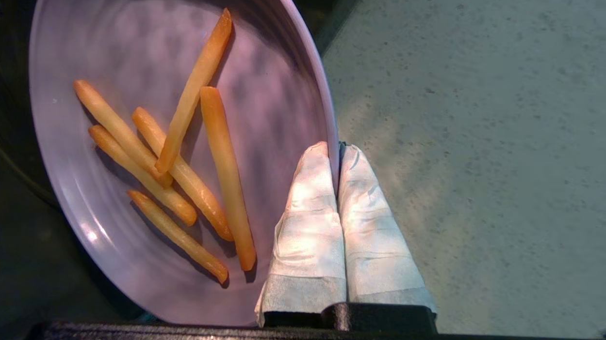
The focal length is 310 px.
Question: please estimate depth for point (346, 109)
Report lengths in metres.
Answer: 0.233 m

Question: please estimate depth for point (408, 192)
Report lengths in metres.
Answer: 0.231 m

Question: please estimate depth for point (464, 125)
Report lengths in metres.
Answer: 0.209 m

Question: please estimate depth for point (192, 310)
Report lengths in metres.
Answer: 0.177 m

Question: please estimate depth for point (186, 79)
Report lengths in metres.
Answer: 0.166 m

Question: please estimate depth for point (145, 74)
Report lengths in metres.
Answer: 0.173 m

